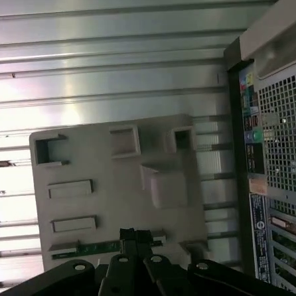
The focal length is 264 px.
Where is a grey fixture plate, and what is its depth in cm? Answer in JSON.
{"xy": [107, 157], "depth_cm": 34.4}
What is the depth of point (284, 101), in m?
0.26
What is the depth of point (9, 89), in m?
0.35
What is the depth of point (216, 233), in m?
0.35
